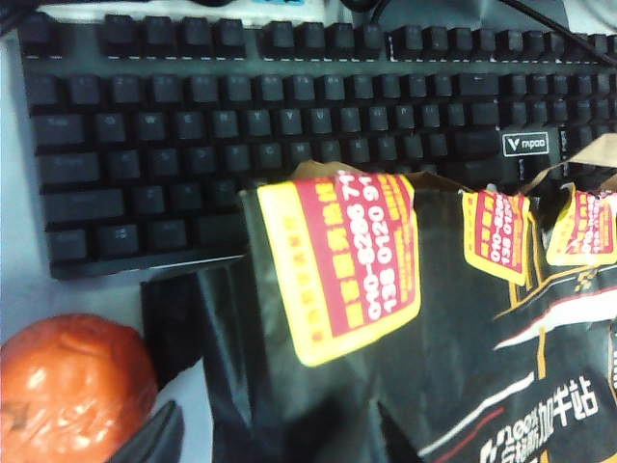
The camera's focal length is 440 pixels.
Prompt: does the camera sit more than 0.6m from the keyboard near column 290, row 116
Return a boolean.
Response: false

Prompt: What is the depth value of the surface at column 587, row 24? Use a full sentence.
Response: The surface at column 587, row 24 lies at roughly 0.385m from the camera.

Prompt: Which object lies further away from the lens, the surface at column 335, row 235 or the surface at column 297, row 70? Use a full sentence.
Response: Comparing how far the surface at column 335, row 235 and the surface at column 297, row 70 are from the camera, the farther is the surface at column 297, row 70.

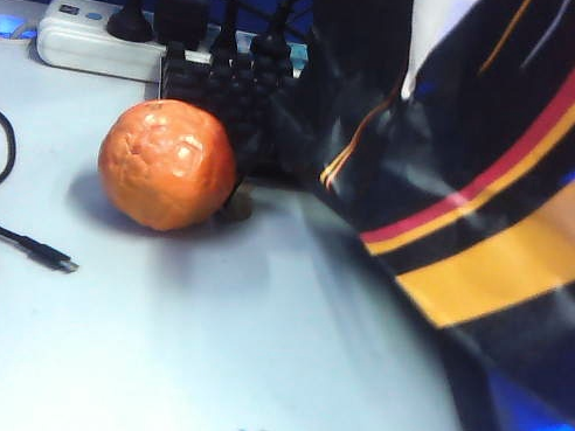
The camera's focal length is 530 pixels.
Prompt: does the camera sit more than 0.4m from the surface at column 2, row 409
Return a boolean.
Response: false

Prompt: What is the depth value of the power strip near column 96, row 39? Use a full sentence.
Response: The power strip near column 96, row 39 lies at roughly 0.468m from the camera.

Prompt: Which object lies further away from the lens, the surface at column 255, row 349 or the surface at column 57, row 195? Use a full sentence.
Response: Comparing how far the surface at column 255, row 349 and the surface at column 57, row 195 are from the camera, the farther is the surface at column 57, row 195.

